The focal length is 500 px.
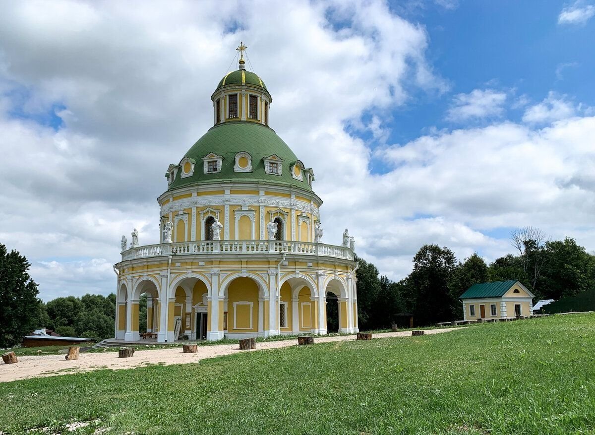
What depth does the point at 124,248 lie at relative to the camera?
1373 inches

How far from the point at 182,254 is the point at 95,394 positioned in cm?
1798

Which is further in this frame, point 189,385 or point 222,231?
point 222,231

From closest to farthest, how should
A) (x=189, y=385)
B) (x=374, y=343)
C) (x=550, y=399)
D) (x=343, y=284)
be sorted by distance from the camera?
(x=550, y=399) < (x=189, y=385) < (x=374, y=343) < (x=343, y=284)

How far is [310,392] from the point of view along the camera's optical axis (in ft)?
33.3

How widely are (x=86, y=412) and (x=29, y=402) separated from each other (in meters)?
2.35

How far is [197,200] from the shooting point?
34.7 m

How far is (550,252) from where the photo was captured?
65125mm

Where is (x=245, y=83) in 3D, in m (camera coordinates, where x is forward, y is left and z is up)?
(40.09, 4.12, 10.68)

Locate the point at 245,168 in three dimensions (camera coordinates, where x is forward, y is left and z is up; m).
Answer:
(35.03, 3.60, 3.41)

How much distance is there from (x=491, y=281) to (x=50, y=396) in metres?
50.4

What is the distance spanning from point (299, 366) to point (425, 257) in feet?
151

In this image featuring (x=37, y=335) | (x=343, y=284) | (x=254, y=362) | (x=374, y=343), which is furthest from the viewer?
(x=37, y=335)

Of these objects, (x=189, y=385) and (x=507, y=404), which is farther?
(x=189, y=385)

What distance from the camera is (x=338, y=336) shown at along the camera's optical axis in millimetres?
27734

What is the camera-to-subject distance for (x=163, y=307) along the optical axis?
96.1 feet

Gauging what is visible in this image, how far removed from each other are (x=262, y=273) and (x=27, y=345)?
115ft

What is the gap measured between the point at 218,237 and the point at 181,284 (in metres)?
4.76

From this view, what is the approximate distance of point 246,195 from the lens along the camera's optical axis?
113ft

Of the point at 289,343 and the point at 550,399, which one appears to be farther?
the point at 289,343

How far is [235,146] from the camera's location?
36125 millimetres

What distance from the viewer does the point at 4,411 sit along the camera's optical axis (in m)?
10.5

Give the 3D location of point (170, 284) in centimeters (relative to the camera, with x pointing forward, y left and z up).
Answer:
(2962, 744, -393)
